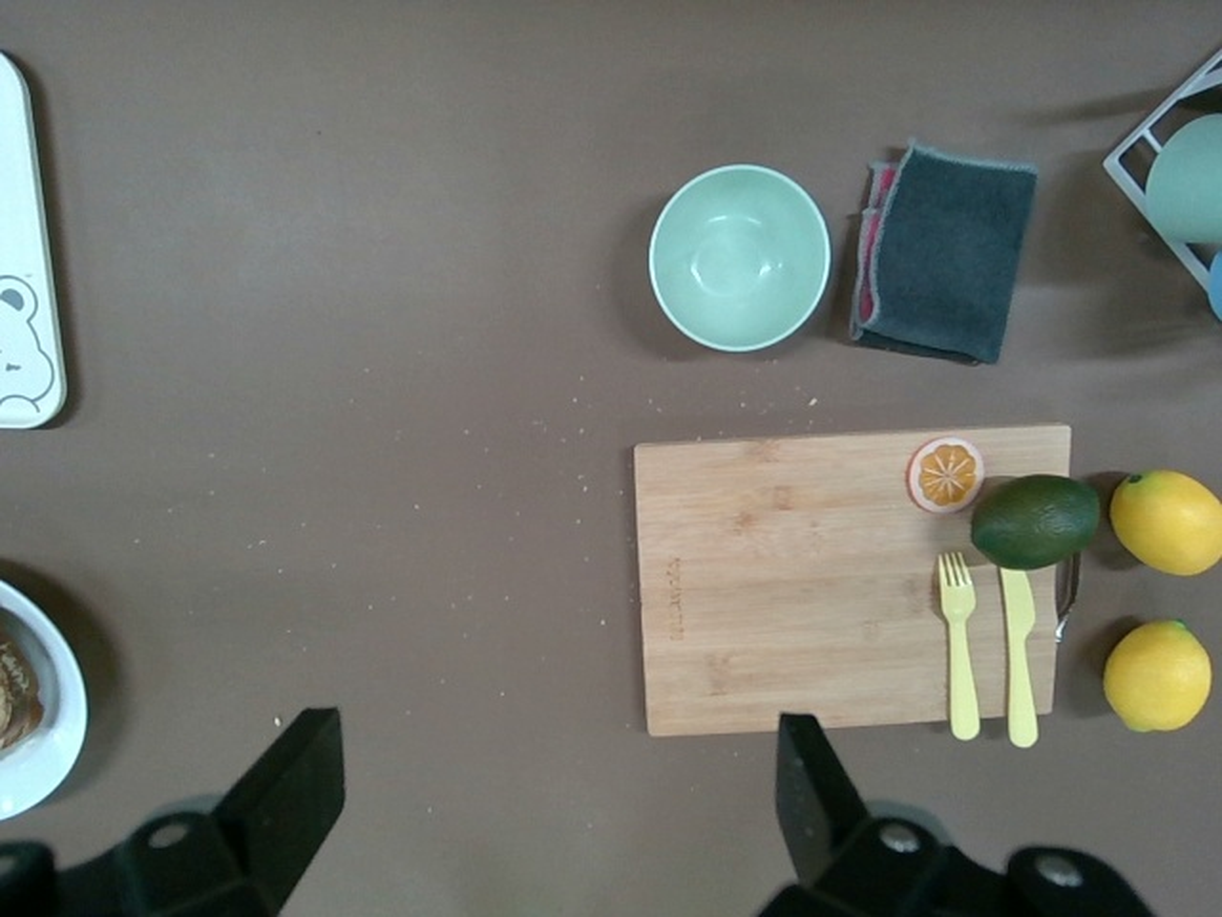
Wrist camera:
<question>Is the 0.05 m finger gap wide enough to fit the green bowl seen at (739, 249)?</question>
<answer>No.</answer>
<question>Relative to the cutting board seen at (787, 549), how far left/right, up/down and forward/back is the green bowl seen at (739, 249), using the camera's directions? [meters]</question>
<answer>Left by 0.044 m / up by 0.217 m / back by 0.044 m.</answer>
